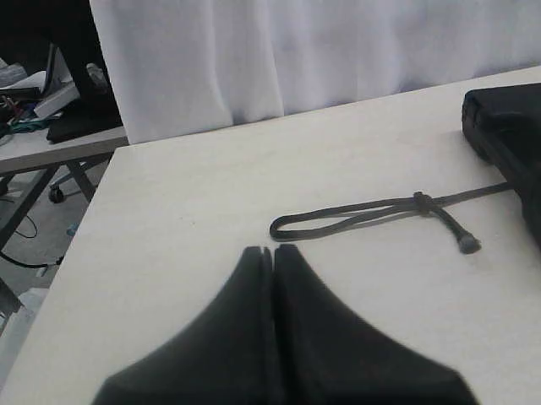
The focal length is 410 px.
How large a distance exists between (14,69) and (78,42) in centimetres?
41.3

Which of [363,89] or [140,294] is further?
[363,89]

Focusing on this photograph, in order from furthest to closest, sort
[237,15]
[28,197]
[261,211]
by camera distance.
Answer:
[28,197]
[237,15]
[261,211]

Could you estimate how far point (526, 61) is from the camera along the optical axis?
0.707 metres

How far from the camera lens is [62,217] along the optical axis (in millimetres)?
1968

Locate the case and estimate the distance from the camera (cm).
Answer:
(507, 126), 44.2 cm

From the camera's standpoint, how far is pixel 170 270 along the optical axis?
41.5 cm

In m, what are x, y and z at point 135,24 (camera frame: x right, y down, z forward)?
(-0.187, -0.225, 0.590)

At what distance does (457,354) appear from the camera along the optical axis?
11.61 inches

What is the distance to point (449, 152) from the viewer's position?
20.24 inches

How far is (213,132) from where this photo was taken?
2.211ft

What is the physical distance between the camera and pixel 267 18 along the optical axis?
603 mm

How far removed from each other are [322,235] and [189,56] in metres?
0.357

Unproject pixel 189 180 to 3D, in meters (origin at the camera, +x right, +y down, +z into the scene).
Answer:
(-0.106, -0.005, 0.557)

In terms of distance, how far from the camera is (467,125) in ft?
1.641

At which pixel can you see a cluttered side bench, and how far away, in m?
(42,126), 0.977 m

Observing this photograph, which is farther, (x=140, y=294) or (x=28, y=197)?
(x=28, y=197)

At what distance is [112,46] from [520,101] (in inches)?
20.89

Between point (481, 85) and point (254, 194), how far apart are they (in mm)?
424
